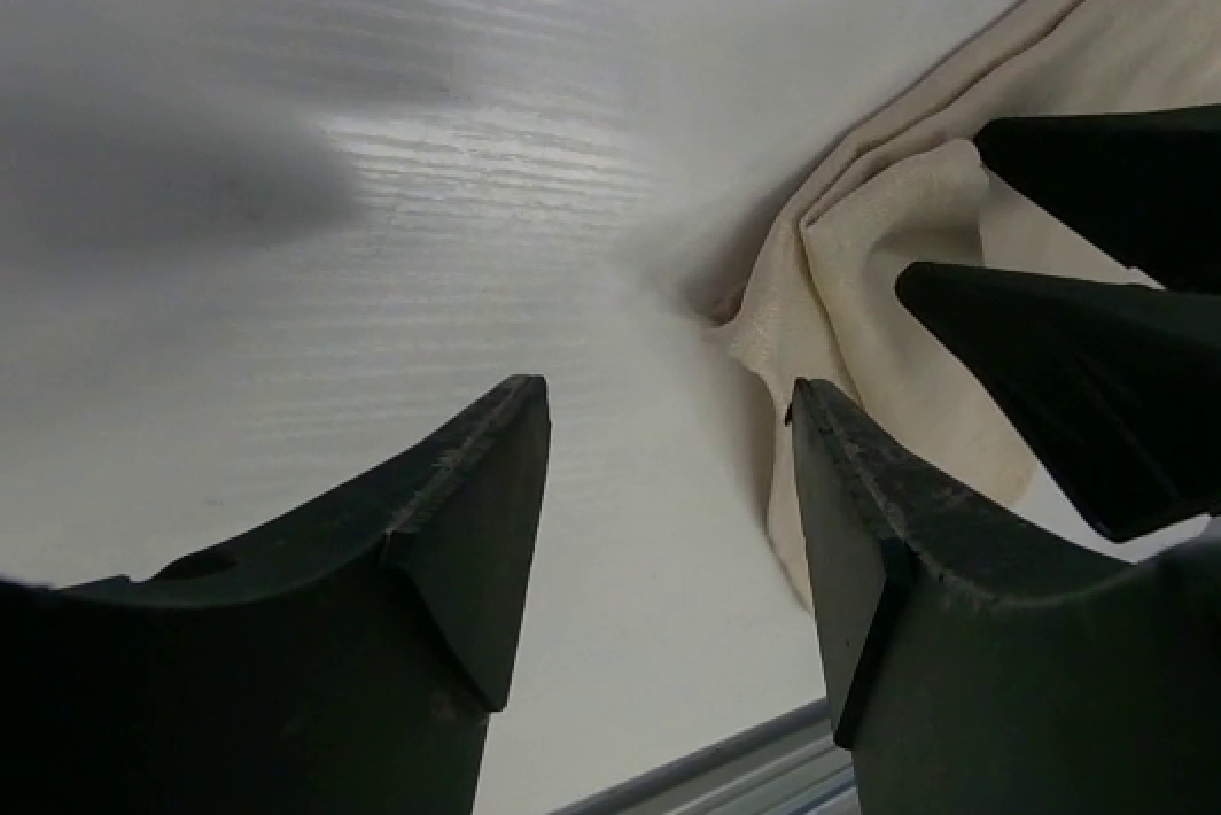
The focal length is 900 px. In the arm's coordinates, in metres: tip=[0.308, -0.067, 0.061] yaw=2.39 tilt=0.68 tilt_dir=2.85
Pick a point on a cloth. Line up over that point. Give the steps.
Cloth: at (1144, 26)
Where the gripper would land: (518, 248)
Offset right in the image ≈ 0.203 m
Offset up in the image ≈ 0.010 m
Image right, in the arm's axes = (cos(yaw), sin(yaw)) = (cos(2.39), sin(2.39)) = (-0.731, 0.683)
Image up, in the arm's axes = (-sin(yaw), cos(yaw)) = (-0.683, -0.731)
Move = offset right * image right + offset up * image up = 0.203 * (-0.731, 0.683) + 0.010 * (-0.683, -0.731) = (-0.155, 0.131) m
New position = tip + move = (0.308, -0.067) + (-0.155, 0.131) = (0.153, 0.064) m
Length of the move = sqrt((-0.155)^2 + 0.131^2) = 0.203 m
Lined up before moving (within 0.02 m)? 0.203 >= 0.02, so no
